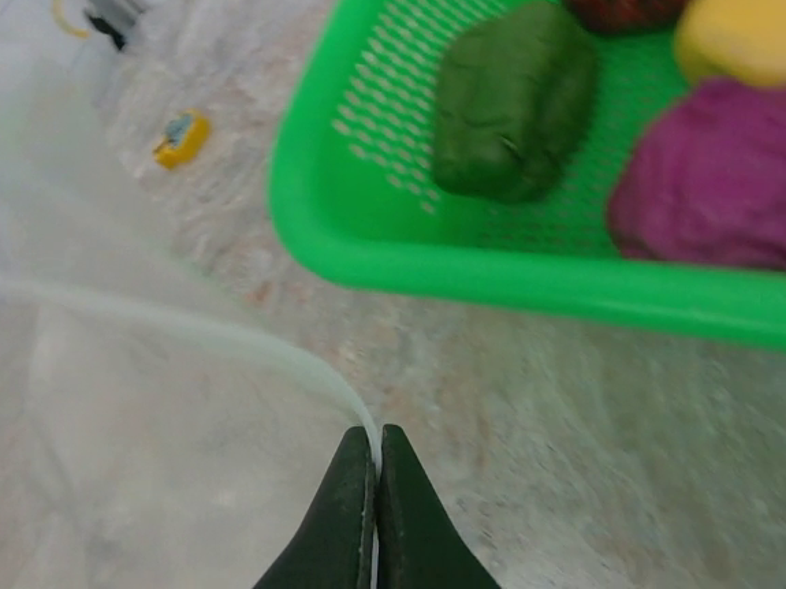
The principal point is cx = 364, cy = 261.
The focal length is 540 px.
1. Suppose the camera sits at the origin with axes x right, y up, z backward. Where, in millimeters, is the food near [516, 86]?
(59, 68, -207)
